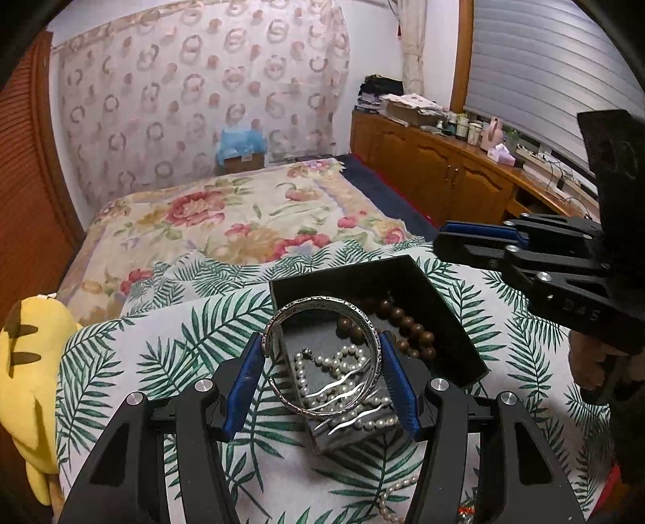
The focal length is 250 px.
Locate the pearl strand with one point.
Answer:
(383, 503)

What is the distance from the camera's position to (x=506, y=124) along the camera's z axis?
109.0 centimetres

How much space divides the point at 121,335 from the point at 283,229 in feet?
2.19

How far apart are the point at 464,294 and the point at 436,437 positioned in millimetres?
252

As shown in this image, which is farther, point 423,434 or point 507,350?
point 507,350

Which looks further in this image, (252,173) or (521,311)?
(252,173)

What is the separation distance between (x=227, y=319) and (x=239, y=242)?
578 millimetres

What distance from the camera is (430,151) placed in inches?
51.69

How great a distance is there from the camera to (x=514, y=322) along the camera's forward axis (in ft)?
0.77

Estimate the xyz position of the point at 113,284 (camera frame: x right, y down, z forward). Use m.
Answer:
(-0.651, 0.030, 0.571)

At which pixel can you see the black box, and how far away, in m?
(443,306), 0.182 m

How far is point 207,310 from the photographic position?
0.744 feet

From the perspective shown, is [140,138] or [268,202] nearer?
[268,202]

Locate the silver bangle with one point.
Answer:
(322,354)

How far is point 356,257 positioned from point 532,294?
580 millimetres

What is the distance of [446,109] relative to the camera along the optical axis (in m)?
1.35

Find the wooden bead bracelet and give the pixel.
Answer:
(403, 327)

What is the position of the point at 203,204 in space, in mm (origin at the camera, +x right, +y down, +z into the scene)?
(-508, -302, 946)

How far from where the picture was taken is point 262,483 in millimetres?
126

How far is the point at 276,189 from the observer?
1053 mm

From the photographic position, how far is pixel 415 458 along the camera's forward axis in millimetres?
142
